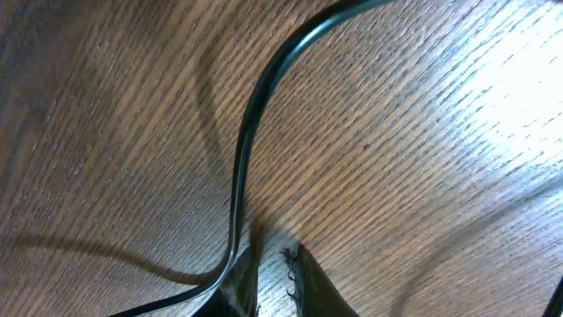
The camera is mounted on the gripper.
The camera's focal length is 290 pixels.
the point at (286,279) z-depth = 0.101 m.
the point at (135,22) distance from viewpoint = 0.071 m.
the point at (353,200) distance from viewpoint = 0.086 m.
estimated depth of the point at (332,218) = 0.089 m.
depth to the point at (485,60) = 0.068 m.
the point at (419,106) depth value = 0.073 m.
